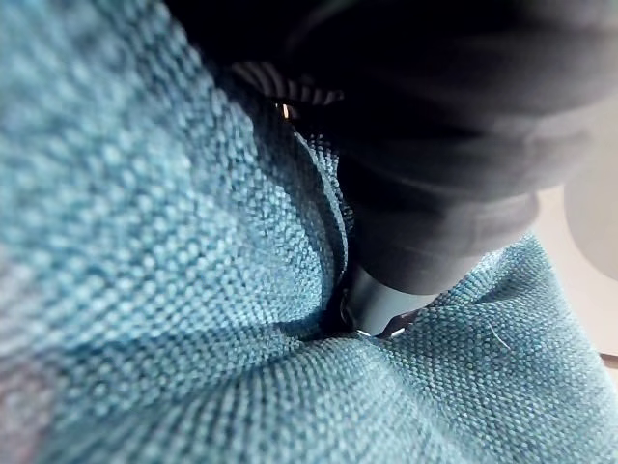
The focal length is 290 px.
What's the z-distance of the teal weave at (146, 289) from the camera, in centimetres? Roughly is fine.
4 centimetres.
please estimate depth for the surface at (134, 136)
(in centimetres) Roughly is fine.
6 centimetres.
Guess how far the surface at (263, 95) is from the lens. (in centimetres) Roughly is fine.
7 centimetres.
